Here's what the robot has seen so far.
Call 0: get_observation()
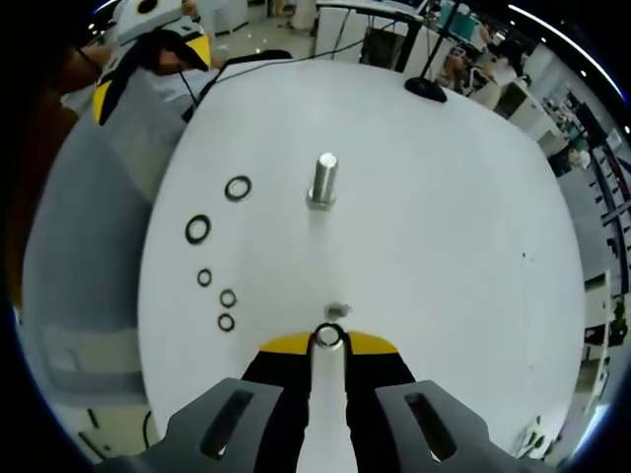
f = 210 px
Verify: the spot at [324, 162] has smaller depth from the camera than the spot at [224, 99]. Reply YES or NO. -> YES
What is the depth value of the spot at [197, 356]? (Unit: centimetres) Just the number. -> 16.2
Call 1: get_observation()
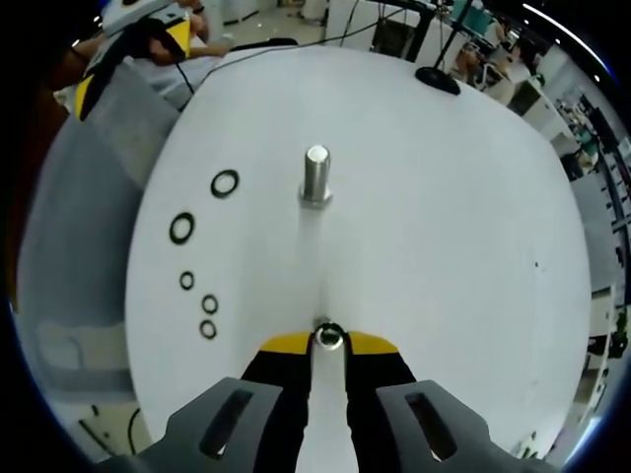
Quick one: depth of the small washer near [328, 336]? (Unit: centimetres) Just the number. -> 11.9
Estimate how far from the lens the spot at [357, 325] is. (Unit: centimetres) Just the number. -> 17.0
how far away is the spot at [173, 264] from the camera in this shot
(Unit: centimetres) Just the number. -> 17.2
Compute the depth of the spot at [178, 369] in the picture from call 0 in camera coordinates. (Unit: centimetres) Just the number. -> 15.3
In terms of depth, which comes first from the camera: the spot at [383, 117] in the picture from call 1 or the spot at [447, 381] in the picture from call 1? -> spot at [447, 381] in the picture from call 1
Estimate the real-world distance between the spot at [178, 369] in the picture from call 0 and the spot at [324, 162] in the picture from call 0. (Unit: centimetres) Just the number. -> 25.7
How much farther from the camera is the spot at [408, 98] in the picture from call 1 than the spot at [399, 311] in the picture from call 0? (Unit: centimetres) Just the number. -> 6.8
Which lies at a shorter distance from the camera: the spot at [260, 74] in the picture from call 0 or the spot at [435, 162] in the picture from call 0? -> spot at [435, 162] in the picture from call 0
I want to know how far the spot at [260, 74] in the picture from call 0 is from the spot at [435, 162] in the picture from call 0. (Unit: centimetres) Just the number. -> 37.8
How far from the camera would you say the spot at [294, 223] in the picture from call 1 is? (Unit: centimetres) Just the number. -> 19.2
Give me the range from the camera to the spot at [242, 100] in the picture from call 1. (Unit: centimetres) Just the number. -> 23.9
